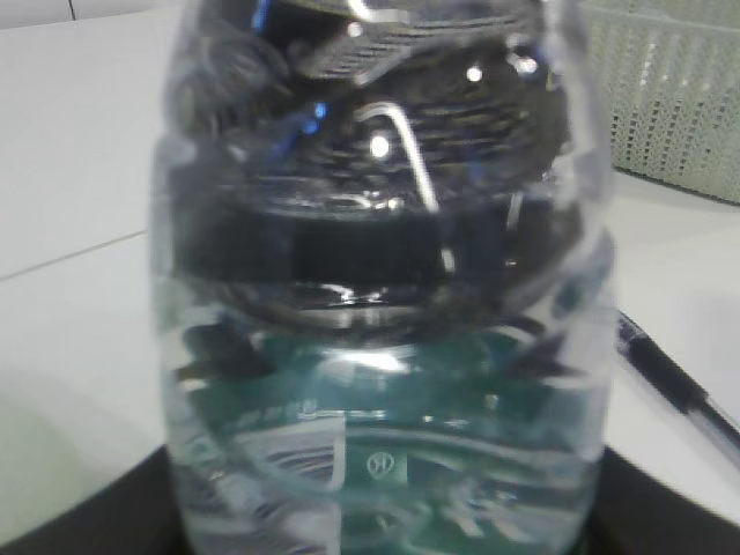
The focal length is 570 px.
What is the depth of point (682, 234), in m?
0.305
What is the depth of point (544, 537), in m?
0.087
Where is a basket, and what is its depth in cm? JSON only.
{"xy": [664, 54], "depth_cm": 31.1}
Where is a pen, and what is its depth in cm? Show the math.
Position in the image: (674, 384)
Endpoints: (668, 401), (691, 378)
Span in the image = √((691 − 668)² + (401 − 378)²) = 33 px
True span ≈ 1.1 cm
Distance = focal length × true span ÷ span in the image = 570 × 1.1 ÷ 33 = 19.0 cm
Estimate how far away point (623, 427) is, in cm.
19.5
